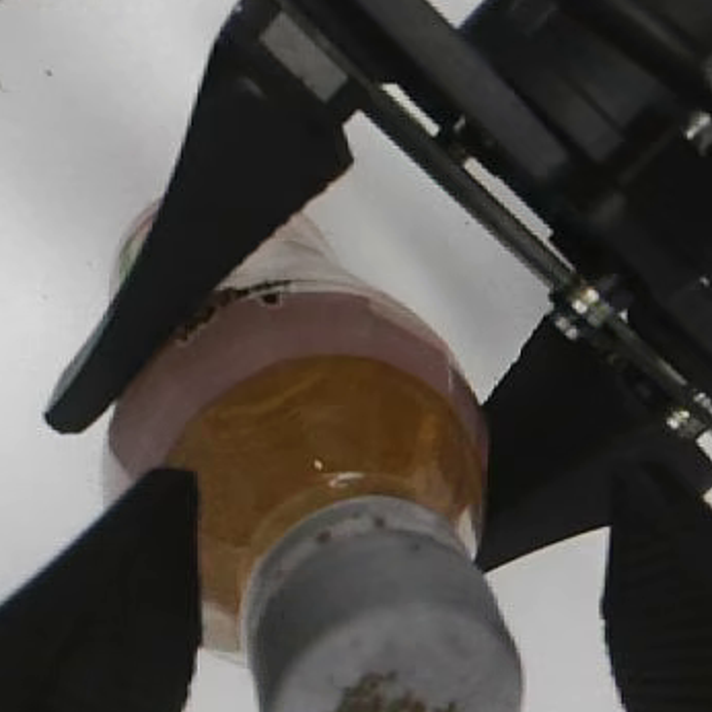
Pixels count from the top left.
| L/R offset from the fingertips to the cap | 3 mm left |
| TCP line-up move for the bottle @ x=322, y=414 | 12 mm left / 4 mm up |
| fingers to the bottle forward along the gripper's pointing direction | 25 mm |
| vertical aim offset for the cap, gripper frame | 3 mm down |
